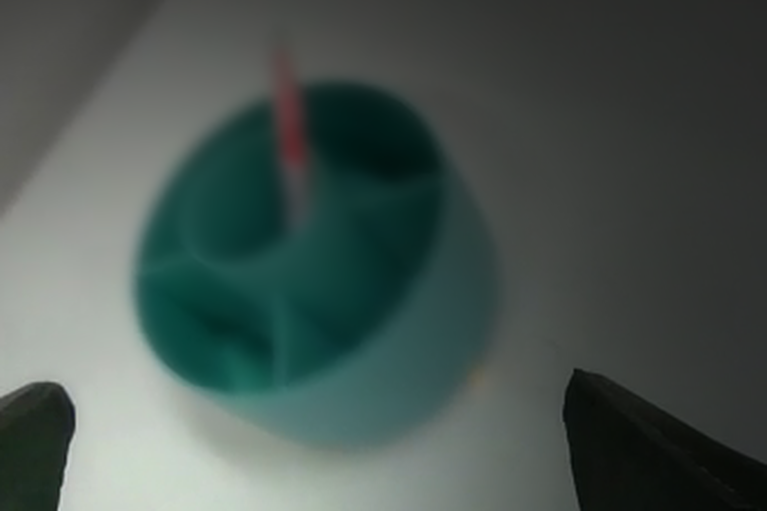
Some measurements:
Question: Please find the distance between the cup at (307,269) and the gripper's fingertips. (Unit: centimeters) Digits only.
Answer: 19.1

